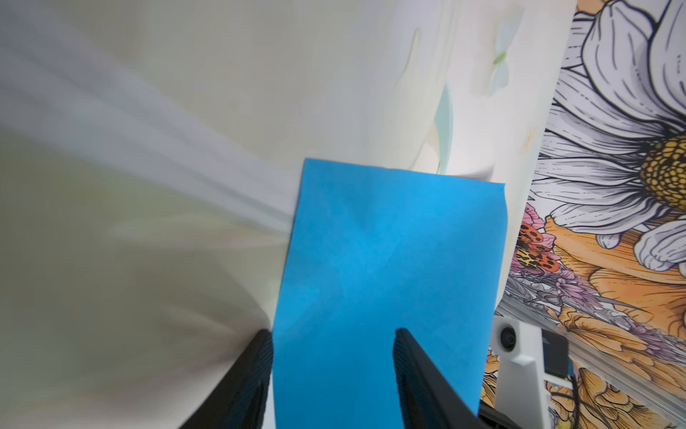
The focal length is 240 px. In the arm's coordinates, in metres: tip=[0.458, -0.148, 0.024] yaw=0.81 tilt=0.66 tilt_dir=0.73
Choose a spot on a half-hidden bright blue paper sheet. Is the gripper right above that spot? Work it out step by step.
Half-hidden bright blue paper sheet: pixel (394, 261)
Going straight down, the gripper lands at: (324, 327)
Gap right in the image ≈ 0.043 m
Gap up in the image ≈ 0.010 m
Image right, in the arm's axes = (cos(yaw), sin(yaw)) = (cos(0.81), sin(0.81)) = (0.689, 0.724)
Image up, in the arm's axes = (-sin(yaw), cos(yaw)) = (-0.724, 0.689)
Move = gap right × image right + gap up × image up = 0.043 × (0.689, 0.724) + 0.010 × (-0.724, 0.689) = (0.022, 0.038) m
Target = tip + move = (0.458, -0.148) + (0.022, 0.038) = (0.480, -0.110) m
Distance to move = √(0.022² + 0.038²) = 0.044 m
Lined up (within 0.02 m)? 0.044 ≥ 0.02, so no
